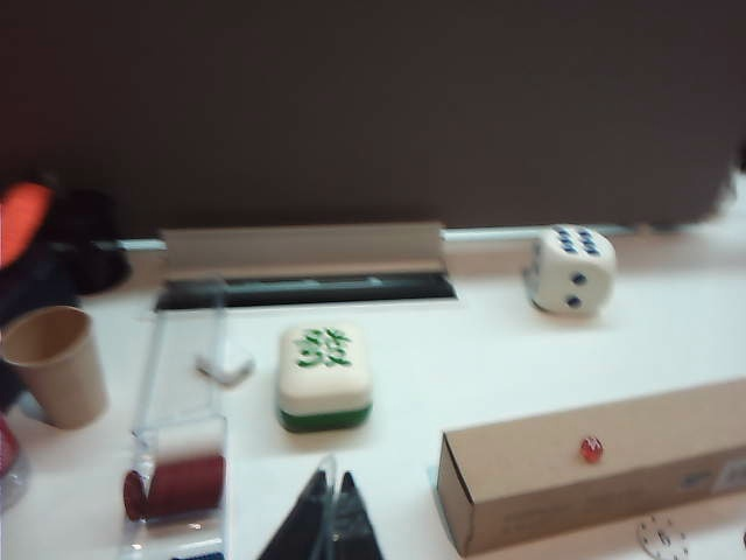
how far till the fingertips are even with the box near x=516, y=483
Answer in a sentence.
For the fingertips to be even with the box near x=516, y=483, the arm must advance 8in.
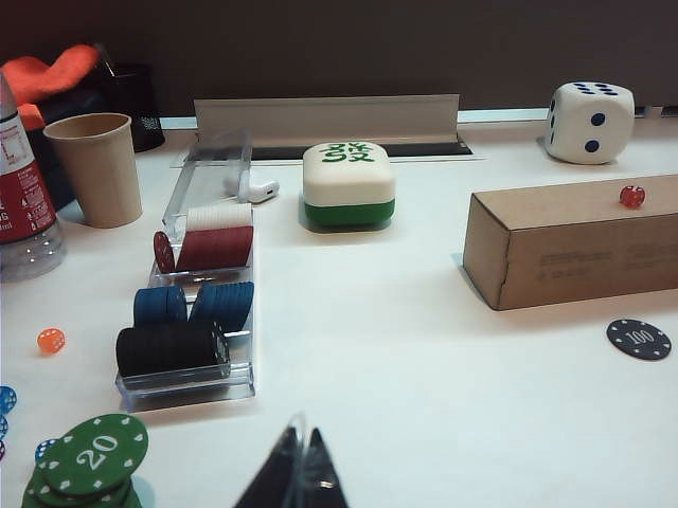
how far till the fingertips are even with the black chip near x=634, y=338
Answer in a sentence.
For the fingertips to be even with the black chip near x=634, y=338, the arm must advance 8in.
